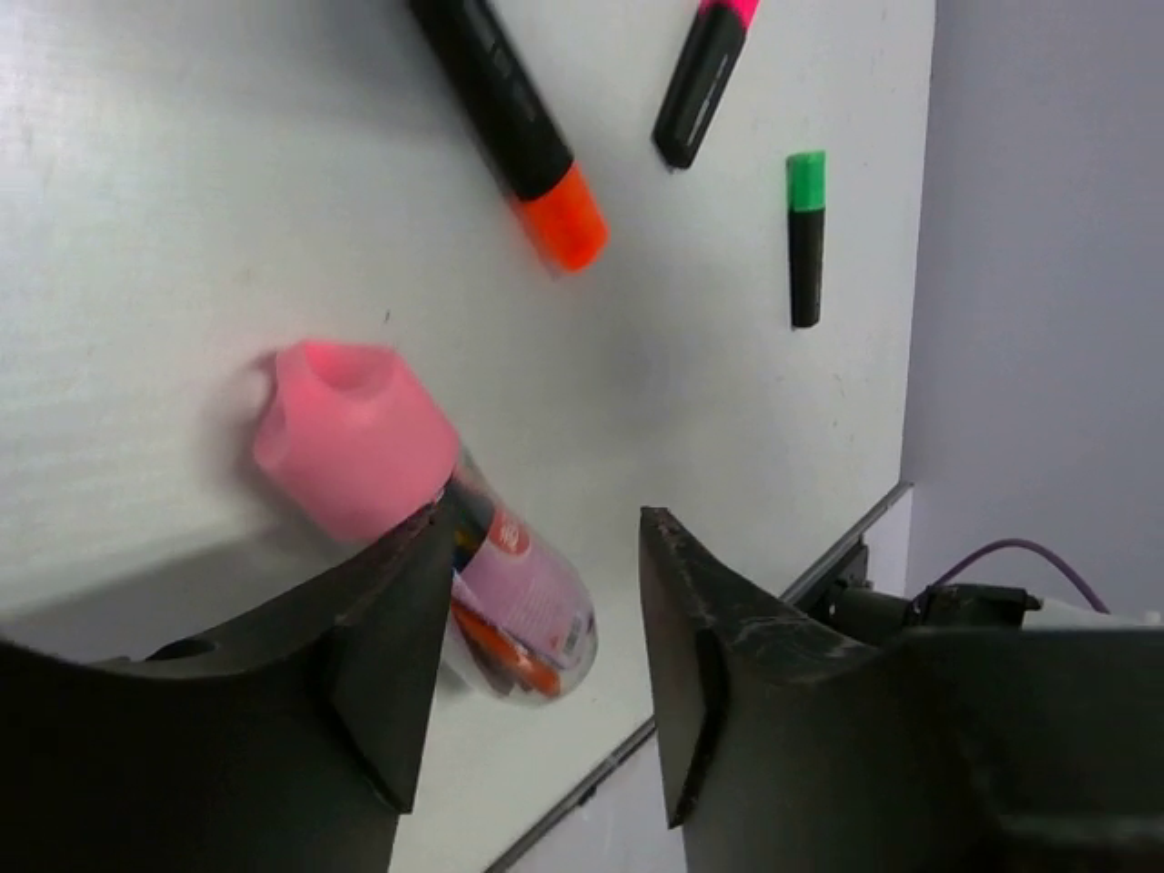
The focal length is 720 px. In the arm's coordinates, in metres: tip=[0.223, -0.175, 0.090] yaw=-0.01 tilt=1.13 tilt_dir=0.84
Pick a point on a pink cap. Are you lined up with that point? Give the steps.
Pink cap: pixel (357, 444)
Where the gripper would land if lowered straight down: (422, 501)
Offset right in the image ≈ -0.015 m
Offset up in the image ≈ 0.015 m
Image right, in the arm's axes = (cos(yaw), sin(yaw)) = (cos(-0.01), sin(-0.01)) = (1.000, -0.010)
Image up, in the arm's axes = (-sin(yaw), cos(yaw)) = (0.010, 1.000)
Move = offset right × image right + offset up × image up = -0.015 × (1.000, -0.010) + 0.015 × (0.010, 1.000) = (-0.015, 0.015) m
New position = tip + move = (0.223, -0.175) + (-0.015, 0.015) = (0.208, -0.160) m
Length of the move = √((-0.015)² + 0.015²) = 0.021 m
Lined up (within 0.02 m)? 0.021 ≥ 0.02, so no
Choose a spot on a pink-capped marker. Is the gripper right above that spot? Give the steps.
Pink-capped marker: pixel (717, 35)
Where the gripper would land if lowered straight down: (422, 501)
Offset right in the image ≈ 0.192 m
Offset up in the image ≈ 0.171 m
Image right, in the arm's axes = (cos(yaw), sin(yaw)) = (cos(-0.01), sin(-0.01)) = (1.000, -0.010)
Image up, in the arm's axes = (-sin(yaw), cos(yaw)) = (0.010, 1.000)
Move = offset right × image right + offset up × image up = 0.192 × (1.000, -0.010) + 0.171 × (0.010, 1.000) = (0.194, 0.169) m
New position = tip + move = (0.223, -0.175) + (0.194, 0.169) = (0.417, -0.006) m
Length of the move = √(0.194² + 0.169²) = 0.257 m
Lined up (within 0.02 m)? 0.257 ≥ 0.02, so no
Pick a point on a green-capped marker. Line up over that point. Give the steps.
Green-capped marker: pixel (806, 168)
Where the gripper would land if lowered straight down: (422, 501)
Offset right in the image ≈ 0.320 m
Offset up in the image ≈ 0.139 m
Image right, in the arm's axes = (cos(yaw), sin(yaw)) = (cos(-0.01), sin(-0.01)) = (1.000, -0.010)
Image up, in the arm's axes = (-sin(yaw), cos(yaw)) = (0.010, 1.000)
Move = offset right × image right + offset up × image up = 0.320 × (1.000, -0.010) + 0.139 × (0.010, 1.000) = (0.321, 0.136) m
New position = tip + move = (0.223, -0.175) + (0.321, 0.136) = (0.544, -0.039) m
Length of the move = √(0.321² + 0.136²) = 0.349 m
Lined up before the move (within 0.02 m)? 0.349 ≥ 0.02, so no
